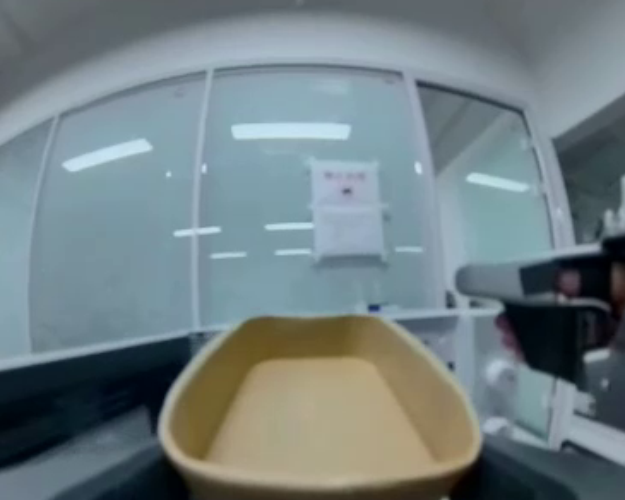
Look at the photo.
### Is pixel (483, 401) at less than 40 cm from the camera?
yes

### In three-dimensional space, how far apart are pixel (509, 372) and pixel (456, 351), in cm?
7 cm

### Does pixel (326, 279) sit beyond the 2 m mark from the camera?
no

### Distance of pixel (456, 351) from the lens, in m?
It's 0.28 m away.

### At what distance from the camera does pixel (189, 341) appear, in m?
Roughly 0.26 m from the viewpoint.

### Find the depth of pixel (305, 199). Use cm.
116 cm from the camera.

